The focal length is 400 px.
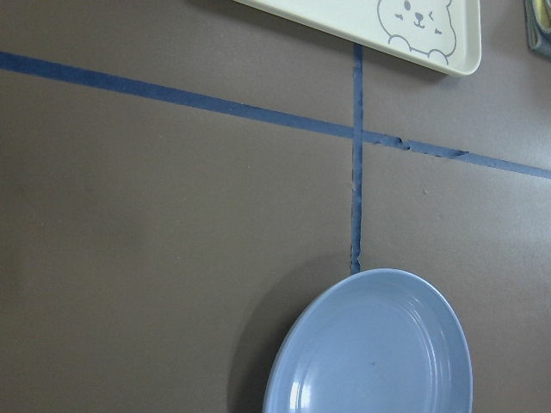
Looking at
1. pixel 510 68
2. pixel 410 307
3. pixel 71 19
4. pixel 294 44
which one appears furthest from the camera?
pixel 510 68

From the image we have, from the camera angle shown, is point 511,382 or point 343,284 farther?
point 511,382

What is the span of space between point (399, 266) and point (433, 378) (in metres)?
0.101

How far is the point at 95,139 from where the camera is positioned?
0.778 feet

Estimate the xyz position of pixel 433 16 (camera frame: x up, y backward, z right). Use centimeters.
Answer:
(18.6, -38.6, 15.2)

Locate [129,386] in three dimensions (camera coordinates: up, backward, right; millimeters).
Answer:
(-105, -237, -87)

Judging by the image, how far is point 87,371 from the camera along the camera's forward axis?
227 mm

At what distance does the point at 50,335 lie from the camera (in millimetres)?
219

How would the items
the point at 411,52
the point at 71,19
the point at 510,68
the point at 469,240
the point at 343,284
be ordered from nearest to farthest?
the point at 71,19
the point at 343,284
the point at 411,52
the point at 469,240
the point at 510,68

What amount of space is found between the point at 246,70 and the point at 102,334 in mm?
198

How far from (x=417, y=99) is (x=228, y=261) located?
0.233 metres

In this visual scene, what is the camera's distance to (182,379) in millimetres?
252

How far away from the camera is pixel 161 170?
0.254 metres

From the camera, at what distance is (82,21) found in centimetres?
23.8

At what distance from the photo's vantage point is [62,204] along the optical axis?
0.227 m

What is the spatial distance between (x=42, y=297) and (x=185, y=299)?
0.262 ft

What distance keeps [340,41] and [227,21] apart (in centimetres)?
10.0

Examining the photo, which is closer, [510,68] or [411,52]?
[411,52]

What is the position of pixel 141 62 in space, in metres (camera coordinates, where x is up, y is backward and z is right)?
(0.093, -0.253, -0.085)

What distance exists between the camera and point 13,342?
8.31 inches

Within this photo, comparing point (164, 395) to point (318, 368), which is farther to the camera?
point (318, 368)

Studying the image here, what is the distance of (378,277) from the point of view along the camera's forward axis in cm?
30.4

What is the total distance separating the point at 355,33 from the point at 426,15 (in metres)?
0.103
